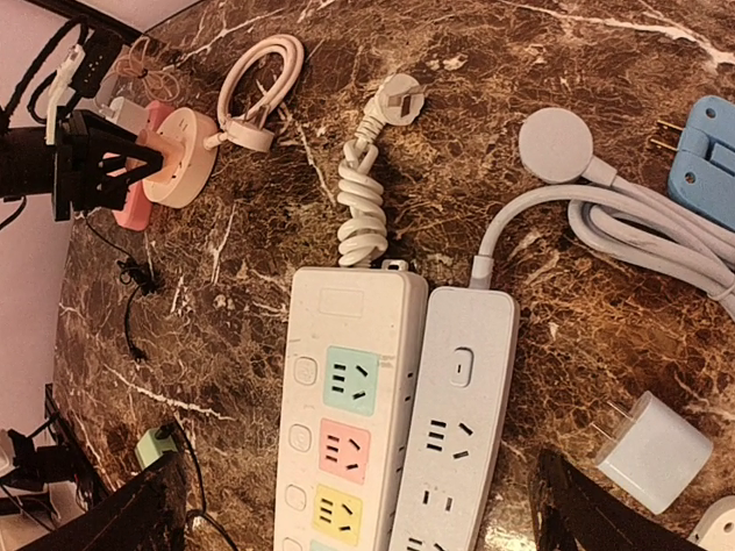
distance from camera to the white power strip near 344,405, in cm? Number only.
20.9

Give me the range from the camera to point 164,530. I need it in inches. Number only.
3.0

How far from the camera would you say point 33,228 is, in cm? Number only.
54.1

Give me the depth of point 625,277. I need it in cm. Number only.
17.1

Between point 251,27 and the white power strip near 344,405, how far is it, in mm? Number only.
384

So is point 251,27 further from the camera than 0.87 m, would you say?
No

